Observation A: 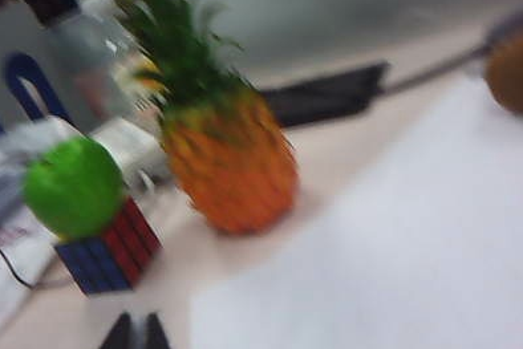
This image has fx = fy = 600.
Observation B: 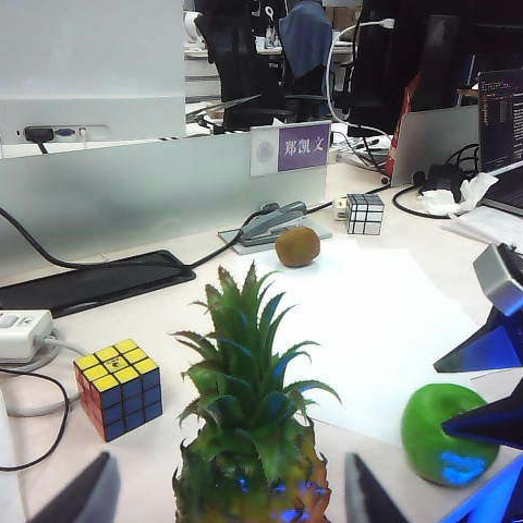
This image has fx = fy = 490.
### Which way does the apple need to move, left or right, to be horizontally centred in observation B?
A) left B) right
A)

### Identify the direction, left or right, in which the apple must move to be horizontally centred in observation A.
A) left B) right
B)

